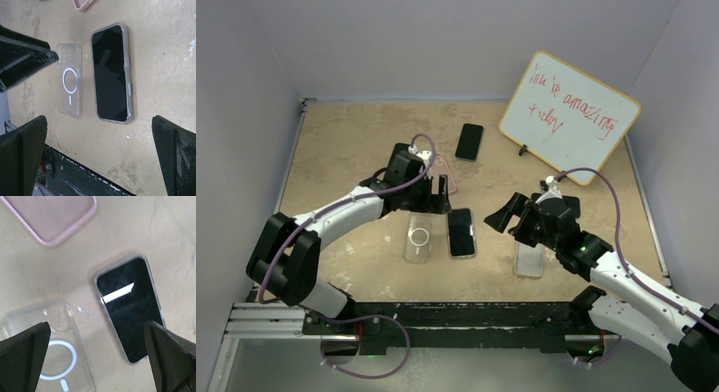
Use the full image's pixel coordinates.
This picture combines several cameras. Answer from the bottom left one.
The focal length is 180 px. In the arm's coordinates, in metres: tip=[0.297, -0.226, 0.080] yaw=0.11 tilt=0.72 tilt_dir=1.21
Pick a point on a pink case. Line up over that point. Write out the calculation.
Pink case: at (50, 217)
Going straight down, the gripper lands at: (78, 305)
Error right in the picture ≈ -0.029 m
Error up in the picture ≈ 0.097 m
Picture right, in the arm's axes = (cos(yaw), sin(yaw)) = (cos(0.11), sin(0.11)) = (0.994, 0.110)
Picture up, in the arm's axes = (-sin(yaw), cos(yaw)) = (-0.110, 0.994)
Move = error right * picture right + error up * picture up = -0.029 * (0.994, 0.110) + 0.097 * (-0.110, 0.994) = (-0.039, 0.093) m
Target = tip + move = (0.297, -0.226) + (-0.039, 0.093) = (0.258, -0.133) m
Length of the move = sqrt((-0.039)^2 + 0.093^2) = 0.101 m
Lined up before the move (within 0.02 m)? 0.101 >= 0.02, so no
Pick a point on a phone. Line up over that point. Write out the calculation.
Phone: at (128, 308)
Going straight down, the gripper lands at: (78, 305)
Error right in the picture ≈ 0.064 m
Error up in the picture ≈ -0.008 m
Picture right, in the arm's axes = (cos(yaw), sin(yaw)) = (cos(0.11), sin(0.11)) = (0.994, 0.110)
Picture up, in the arm's axes = (-sin(yaw), cos(yaw)) = (-0.110, 0.994)
Move = error right * picture right + error up * picture up = 0.064 * (0.994, 0.110) + (-0.008) * (-0.110, 0.994) = (0.064, -0.001) m
Target = tip + move = (0.297, -0.226) + (0.064, -0.001) = (0.361, -0.227) m
Length of the move = sqrt(0.064^2 + (-0.001)^2) = 0.064 m
Lined up before the move (within 0.02 m)? 0.064 >= 0.02, so no
